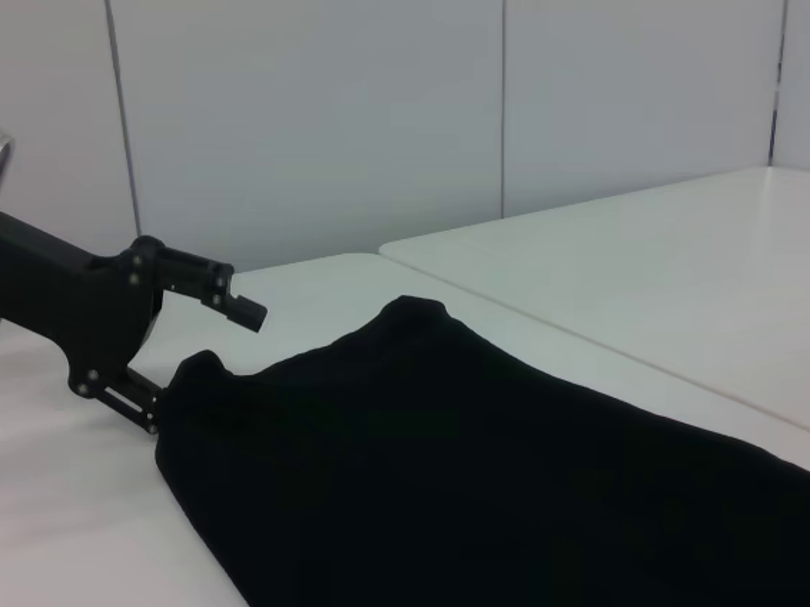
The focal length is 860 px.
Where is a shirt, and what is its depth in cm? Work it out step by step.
Pixel: (511, 463)
Opposite edges: (156, 451), (766, 451)
Span in the image = 766 - 156 = 610 px
Real span ≈ 30.3 cm
Depth = focal length × real span / span in the image = 860 × 30.3 / 610 = 42.7 cm
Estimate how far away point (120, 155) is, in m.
0.757
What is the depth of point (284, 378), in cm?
52.6
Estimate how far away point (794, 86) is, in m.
1.045
